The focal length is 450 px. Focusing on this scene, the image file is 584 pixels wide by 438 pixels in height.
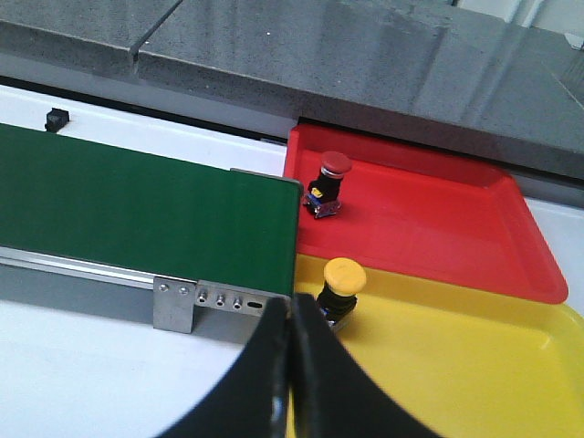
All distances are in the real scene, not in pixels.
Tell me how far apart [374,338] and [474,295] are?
117mm

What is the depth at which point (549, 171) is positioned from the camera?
24.70 inches

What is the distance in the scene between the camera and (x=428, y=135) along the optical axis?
1.994ft

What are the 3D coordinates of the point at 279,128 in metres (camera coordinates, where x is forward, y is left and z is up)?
(0.638, 0.014, 0.114)

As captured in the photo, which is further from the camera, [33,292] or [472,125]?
[472,125]

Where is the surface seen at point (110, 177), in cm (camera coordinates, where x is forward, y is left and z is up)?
(42.2, 16.7, 2.9)

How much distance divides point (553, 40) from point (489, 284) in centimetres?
82.1

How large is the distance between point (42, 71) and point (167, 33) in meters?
0.174

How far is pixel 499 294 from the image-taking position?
0.459m

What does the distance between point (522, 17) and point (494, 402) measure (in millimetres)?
985

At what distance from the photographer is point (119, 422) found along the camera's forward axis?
33.2 cm

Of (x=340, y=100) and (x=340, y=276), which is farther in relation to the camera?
(x=340, y=100)

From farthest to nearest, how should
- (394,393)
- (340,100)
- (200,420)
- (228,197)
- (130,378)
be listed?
(340,100) > (228,197) > (394,393) > (130,378) > (200,420)

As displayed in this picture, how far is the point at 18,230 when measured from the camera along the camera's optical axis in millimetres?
357

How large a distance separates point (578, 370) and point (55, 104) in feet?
2.245

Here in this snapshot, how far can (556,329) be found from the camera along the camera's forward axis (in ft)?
1.525

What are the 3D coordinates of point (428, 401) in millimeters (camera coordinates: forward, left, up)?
(391, -120, -166)

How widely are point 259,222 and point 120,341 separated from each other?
155mm

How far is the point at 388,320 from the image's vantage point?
44.7 centimetres

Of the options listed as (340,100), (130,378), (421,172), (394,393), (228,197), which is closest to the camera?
(130,378)

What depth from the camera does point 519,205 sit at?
59.4cm

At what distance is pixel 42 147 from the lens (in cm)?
43.3

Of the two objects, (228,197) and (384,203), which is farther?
(384,203)
